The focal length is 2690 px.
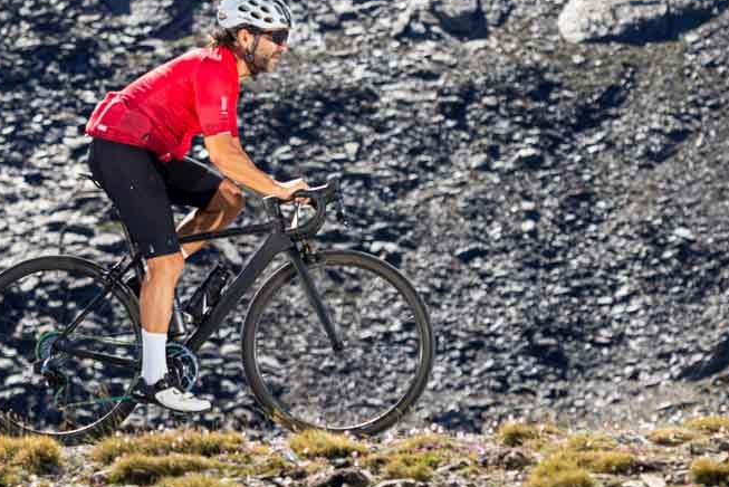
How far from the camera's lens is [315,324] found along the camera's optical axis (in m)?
23.5

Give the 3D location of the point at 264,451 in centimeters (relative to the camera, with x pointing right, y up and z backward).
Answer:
(-86, -179, -2310)

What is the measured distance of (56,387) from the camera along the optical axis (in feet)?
76.7

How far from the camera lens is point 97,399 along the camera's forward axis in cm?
2379

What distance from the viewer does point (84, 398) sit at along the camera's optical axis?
77.6ft

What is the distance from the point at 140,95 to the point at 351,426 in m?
4.09

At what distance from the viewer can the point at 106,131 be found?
21811mm

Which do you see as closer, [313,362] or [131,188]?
[131,188]

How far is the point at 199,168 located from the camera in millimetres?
22901

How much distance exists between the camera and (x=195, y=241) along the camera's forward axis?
2305 centimetres

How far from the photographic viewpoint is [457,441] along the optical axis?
81.0 ft

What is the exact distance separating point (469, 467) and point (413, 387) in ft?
3.12

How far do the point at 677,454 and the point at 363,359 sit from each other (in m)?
2.87

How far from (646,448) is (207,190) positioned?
456cm

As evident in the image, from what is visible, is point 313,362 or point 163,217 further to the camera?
point 313,362

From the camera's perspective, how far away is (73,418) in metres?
24.0

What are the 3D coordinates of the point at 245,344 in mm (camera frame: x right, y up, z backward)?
(-1048, -886, -23589)

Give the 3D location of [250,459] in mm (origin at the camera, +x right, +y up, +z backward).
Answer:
(-966, -1833, -22798)

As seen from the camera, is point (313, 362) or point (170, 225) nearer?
point (170, 225)

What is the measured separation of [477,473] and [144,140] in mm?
3924

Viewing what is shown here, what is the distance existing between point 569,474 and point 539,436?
514cm
